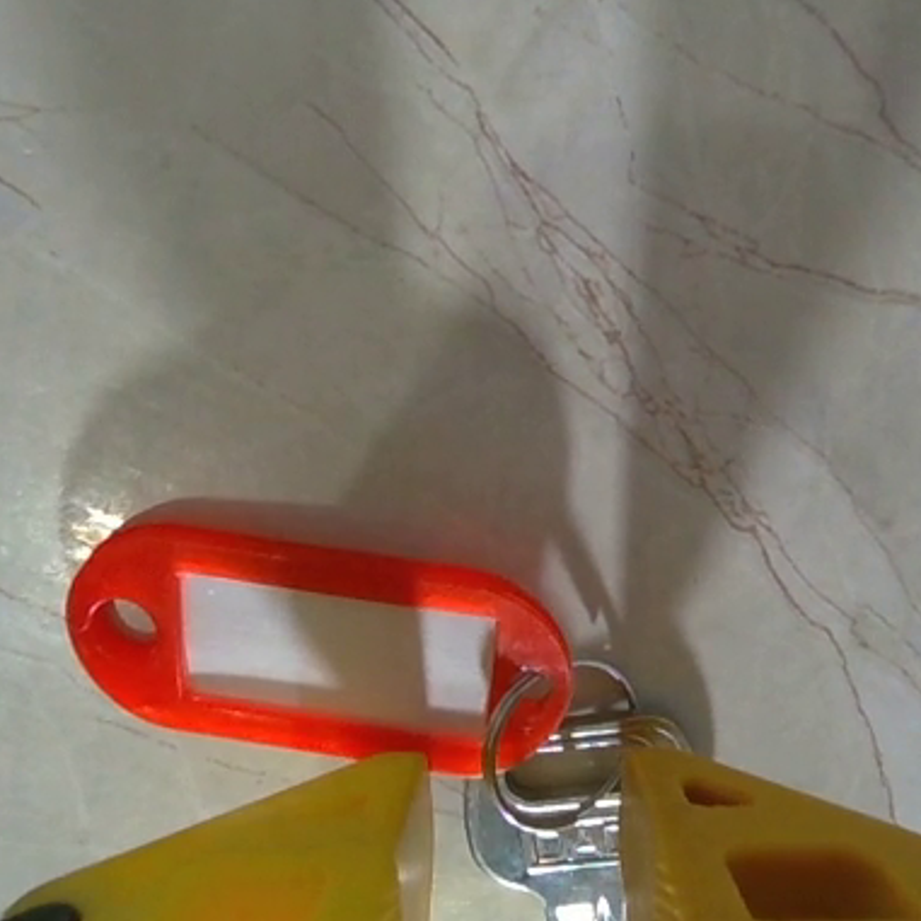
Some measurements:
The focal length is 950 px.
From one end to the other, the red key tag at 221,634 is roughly 50 mm.
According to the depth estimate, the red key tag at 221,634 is 94 mm from the camera.
